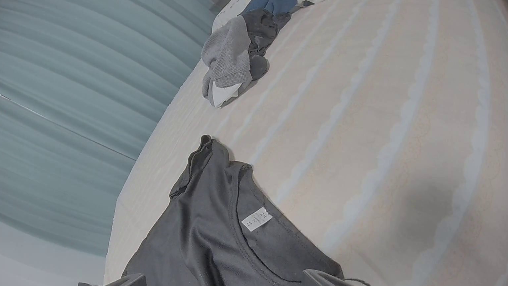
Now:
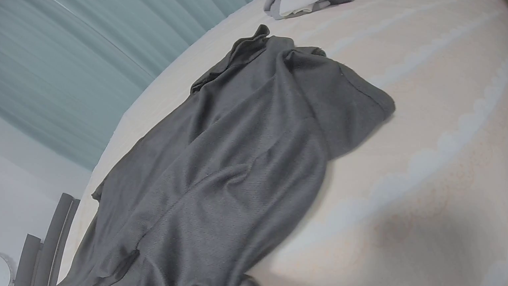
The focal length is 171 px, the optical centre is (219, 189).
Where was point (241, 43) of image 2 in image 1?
[193, 157]
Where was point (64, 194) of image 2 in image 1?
[80, 284]
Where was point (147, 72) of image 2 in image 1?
[127, 155]
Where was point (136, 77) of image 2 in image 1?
[118, 162]
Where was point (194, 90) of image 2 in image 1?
[172, 197]
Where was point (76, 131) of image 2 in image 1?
[77, 222]
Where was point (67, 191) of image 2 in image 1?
[82, 280]
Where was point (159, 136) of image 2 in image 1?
[159, 238]
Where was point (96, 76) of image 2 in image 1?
[83, 169]
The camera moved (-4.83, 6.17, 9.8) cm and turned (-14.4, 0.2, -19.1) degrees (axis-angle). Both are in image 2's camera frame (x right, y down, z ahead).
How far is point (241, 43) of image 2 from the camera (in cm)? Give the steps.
Same point in image 1: (193, 157)
Lens distortion: too large to triangulate
Estimated depth ≈ 21.1 cm
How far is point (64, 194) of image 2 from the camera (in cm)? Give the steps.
Same point in image 1: (80, 284)
Lens distortion: too large to triangulate
Estimated depth ≈ 169.7 cm
